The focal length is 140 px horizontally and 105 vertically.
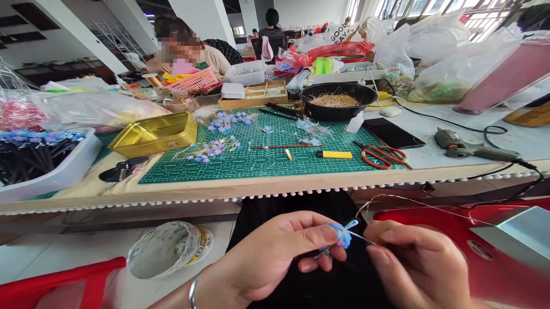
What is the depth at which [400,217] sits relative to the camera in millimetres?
803

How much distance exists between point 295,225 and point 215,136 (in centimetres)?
41.1

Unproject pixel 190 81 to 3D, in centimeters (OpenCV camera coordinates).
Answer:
(-38.9, -42.3, 58.9)

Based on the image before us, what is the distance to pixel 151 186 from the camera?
0.310 m

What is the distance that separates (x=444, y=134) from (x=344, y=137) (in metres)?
0.220

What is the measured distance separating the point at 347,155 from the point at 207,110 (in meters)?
0.611

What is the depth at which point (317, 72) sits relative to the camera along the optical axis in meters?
0.558

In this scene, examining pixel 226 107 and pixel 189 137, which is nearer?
pixel 189 137

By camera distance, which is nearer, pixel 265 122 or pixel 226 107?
pixel 265 122

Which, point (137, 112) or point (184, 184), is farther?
point (137, 112)

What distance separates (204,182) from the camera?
29.8 centimetres

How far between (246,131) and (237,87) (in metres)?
0.352

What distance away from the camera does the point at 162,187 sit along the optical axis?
307 millimetres

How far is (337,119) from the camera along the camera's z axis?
0.460 meters

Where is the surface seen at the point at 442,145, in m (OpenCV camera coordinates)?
(0.383, -0.030, 0.317)

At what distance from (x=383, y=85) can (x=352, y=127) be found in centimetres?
39.3

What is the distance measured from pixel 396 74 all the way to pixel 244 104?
0.618 metres

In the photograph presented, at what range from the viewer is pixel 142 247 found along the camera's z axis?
0.692 meters

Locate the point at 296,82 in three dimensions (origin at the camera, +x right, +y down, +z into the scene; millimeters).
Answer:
(63, -359, 504)

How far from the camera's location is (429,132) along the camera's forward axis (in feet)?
1.218

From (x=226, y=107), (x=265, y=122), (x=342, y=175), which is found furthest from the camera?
(x=226, y=107)

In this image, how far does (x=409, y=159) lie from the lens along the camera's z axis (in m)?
0.301

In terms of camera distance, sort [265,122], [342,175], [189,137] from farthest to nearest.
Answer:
[265,122] → [189,137] → [342,175]
